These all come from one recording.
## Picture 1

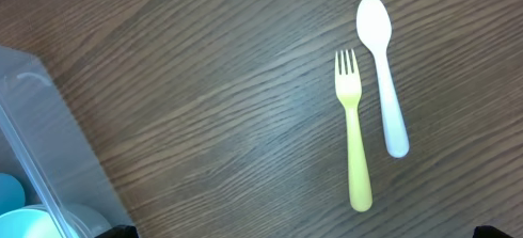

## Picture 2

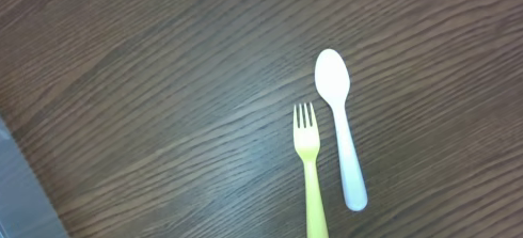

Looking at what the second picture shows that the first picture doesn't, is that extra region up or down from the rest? up
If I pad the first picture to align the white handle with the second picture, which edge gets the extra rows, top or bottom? top
